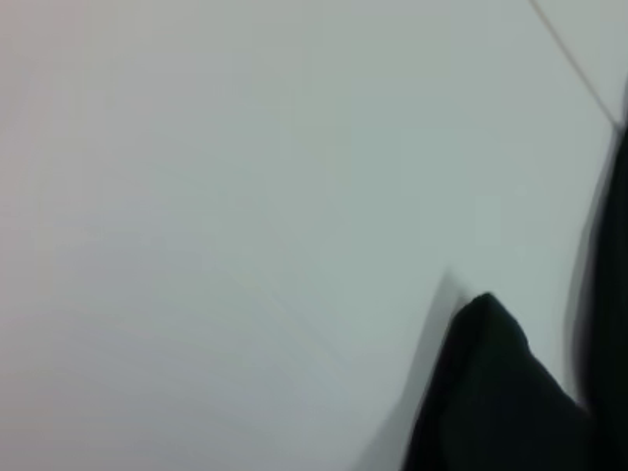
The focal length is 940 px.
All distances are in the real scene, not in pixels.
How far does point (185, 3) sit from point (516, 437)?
5.71 inches

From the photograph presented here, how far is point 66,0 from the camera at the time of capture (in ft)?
0.648

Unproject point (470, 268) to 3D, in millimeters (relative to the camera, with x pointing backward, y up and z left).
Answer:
(-278, -10, -46)

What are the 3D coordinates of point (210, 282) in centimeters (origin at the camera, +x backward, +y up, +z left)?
(-20.0, -1.0, 2.2)

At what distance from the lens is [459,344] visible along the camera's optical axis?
0.261 meters

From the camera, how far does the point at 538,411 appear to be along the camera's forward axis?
273 mm

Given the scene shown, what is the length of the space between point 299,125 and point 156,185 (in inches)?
2.11

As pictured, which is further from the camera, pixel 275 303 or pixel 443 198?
pixel 443 198

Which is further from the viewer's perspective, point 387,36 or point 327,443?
point 387,36

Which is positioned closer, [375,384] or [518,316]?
[375,384]

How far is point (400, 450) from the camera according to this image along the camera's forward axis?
0.228 m

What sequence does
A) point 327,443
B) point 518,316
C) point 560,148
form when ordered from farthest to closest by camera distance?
point 560,148 → point 518,316 → point 327,443

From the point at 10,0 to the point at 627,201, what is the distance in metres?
0.257

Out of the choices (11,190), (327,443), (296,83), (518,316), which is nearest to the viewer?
(11,190)

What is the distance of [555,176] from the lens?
338mm

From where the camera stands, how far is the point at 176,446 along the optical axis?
0.180m

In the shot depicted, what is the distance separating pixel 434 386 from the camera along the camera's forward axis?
0.246 metres

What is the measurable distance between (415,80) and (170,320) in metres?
0.134

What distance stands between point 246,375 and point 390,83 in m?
0.115

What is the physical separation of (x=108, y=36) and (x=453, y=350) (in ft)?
0.401

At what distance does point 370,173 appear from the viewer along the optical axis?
0.839 feet

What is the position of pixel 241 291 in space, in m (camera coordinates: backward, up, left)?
(-0.206, -0.012, 0.016)

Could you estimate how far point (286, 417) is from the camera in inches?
8.02
